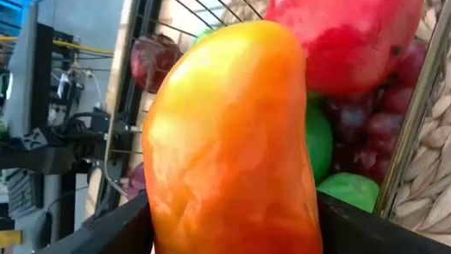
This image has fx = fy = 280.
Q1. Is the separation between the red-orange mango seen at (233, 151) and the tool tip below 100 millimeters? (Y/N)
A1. Y

